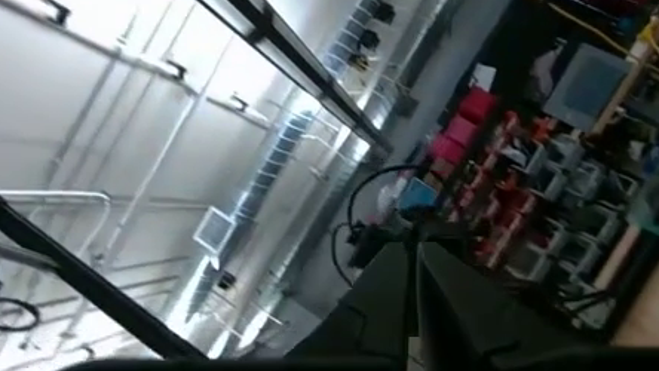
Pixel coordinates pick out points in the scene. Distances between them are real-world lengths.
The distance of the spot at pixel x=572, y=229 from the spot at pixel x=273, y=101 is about 260cm.
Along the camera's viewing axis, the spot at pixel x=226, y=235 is 408cm out.
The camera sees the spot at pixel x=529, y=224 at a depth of 225cm.
